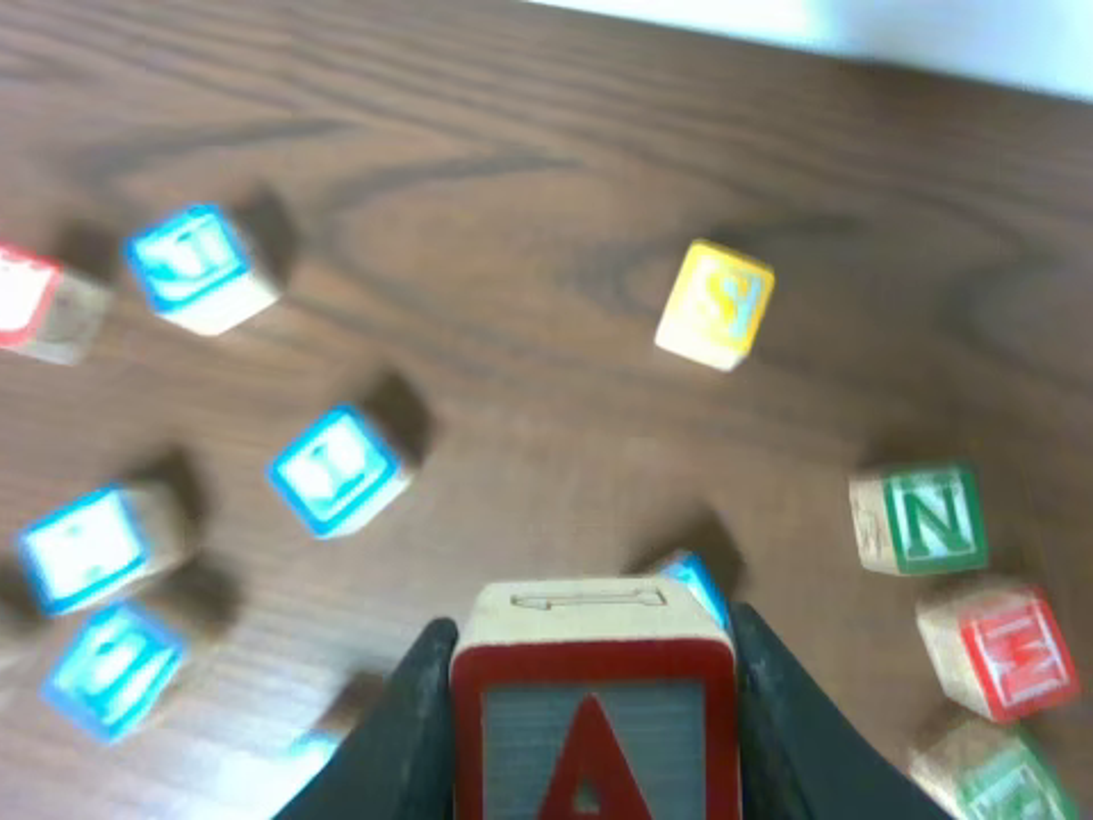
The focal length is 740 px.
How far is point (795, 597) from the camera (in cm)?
26.0
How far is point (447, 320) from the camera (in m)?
0.274
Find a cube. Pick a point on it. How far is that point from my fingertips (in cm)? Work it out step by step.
Where the fingertips would meet: pixel (574, 678), depth ≈ 9.5 cm
Cube: pixel (201, 274), depth ≈ 24.6 cm
Ahead = object depth - fingertip depth = 24.6 - 9.5 = 15.1 cm
Right of the fingertips ≈ -12.5 cm
Down from the fingertips ≈ -7.9 cm
Distance = √(ahead² + right² + down²) = √(15.1² + (-12.5)² + (-7.9)²) = 21.1 cm
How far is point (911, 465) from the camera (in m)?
0.266
